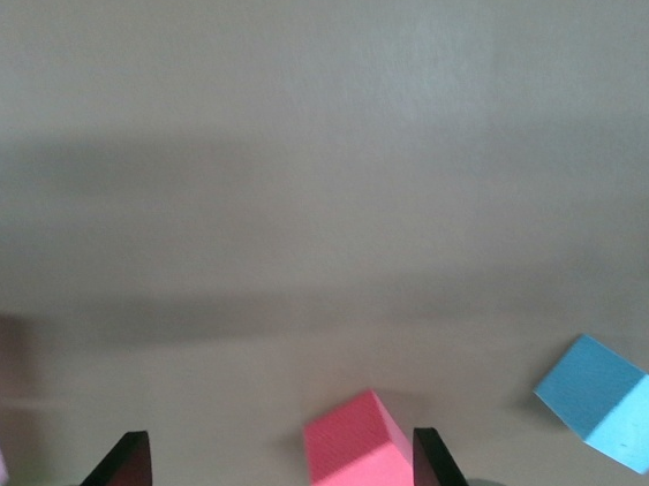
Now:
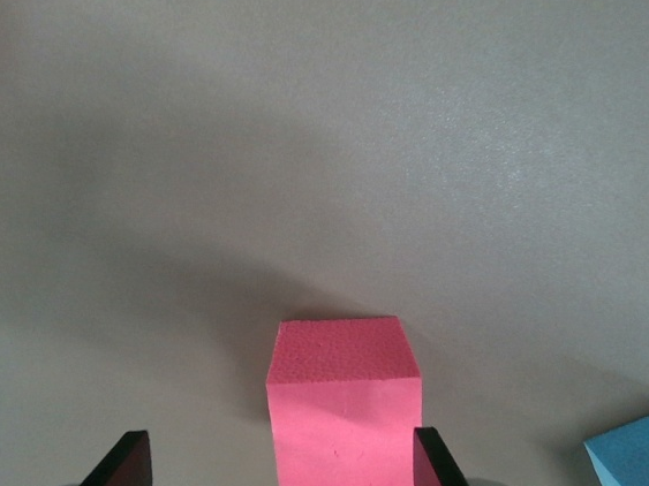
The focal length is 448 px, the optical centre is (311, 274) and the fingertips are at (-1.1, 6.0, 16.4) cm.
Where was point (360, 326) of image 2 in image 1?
[350, 409]
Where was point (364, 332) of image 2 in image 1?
[353, 414]
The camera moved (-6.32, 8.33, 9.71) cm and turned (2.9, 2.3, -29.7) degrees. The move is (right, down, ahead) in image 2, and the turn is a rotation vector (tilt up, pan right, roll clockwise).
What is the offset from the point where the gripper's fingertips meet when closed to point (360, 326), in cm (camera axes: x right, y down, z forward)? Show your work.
Match in image 1: (350, 409)
Lens distortion: small
Without the rotation = (350, 409) rotated by (-2.9, -2.3, 29.7) degrees = (254, 430)
Parallax in x = 254 - 360 = -106 px
Pixels from centre = 254 - 311 = -57 px
Depth = (focal length * move right - pixels from centre * move ahead) / parallax = (448 * (-6.32) - (-57) * 9.71) / (-106) = (-2831.36 - (-553.47)) / (-106) = -2277.89 / (-106) = 21.5 cm
Right of the camera = (x - centre x) * depth / focal length = (360 - 311) * 21.5 / 448 = 2.4 cm
Down from the camera = (y - centre y) * depth / focal length = (326 - 274) * 21.5 / 448 = 2.5 cm
Offset = (right, down, depth) - fingertips = (2.4, 2.5, 21.5) - (-1.1, 6.0, 16.4) = (3.5, -3.5, 5.1) cm
Would the fingertips close on that exact spot? no
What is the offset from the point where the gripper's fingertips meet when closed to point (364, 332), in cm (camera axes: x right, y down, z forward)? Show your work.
Match in image 1: (353, 414)
Lens distortion: small
Without the rotation = (353, 414) rotated by (-2.9, -2.3, 29.7) degrees = (254, 436)
Parallax in x = 254 - 364 = -110 px
Pixels from centre = 254 - 311 = -57 px
Depth = (focal length * move right - pixels from centre * move ahead) / parallax = (448 * (-6.32) - (-57) * 9.71) / (-110) = (-2831.36 - (-553.47)) / (-110) = -2277.89 / (-110) = 20.7 cm
Right of the camera = (x - centre x) * depth / focal length = (364 - 311) * 20.7 / 448 = 2.4 cm
Down from the camera = (y - centre y) * depth / focal length = (332 - 274) * 20.7 / 448 = 2.7 cm
Offset = (right, down, depth) - fingertips = (2.4, 2.7, 20.7) - (-1.1, 6.0, 16.4) = (3.5, -3.3, 4.3) cm
Would the fingertips close on that exact spot? no
